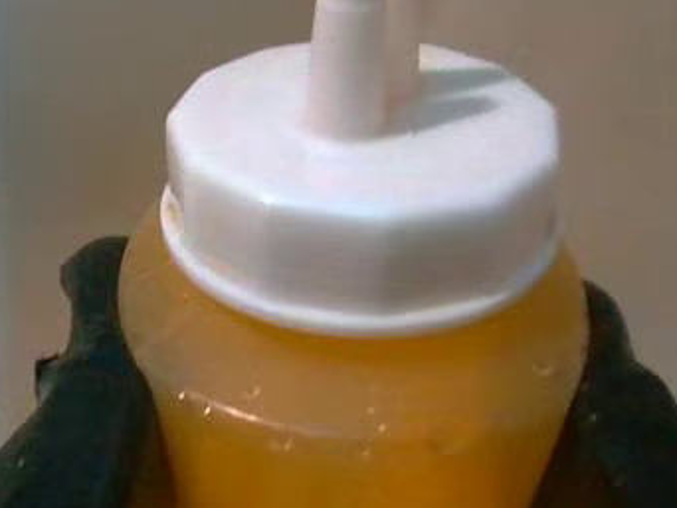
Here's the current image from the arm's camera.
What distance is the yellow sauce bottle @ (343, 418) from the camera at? 0.060 m.
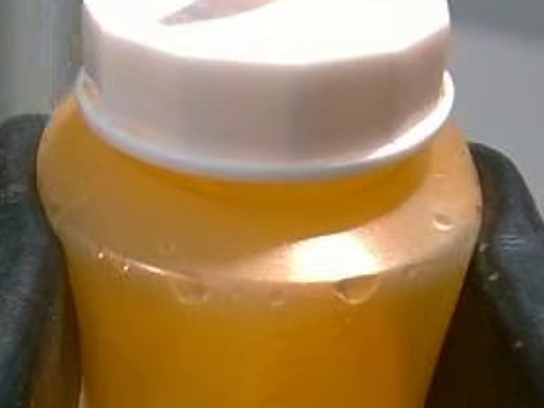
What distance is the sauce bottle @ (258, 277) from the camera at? 0.061 m.
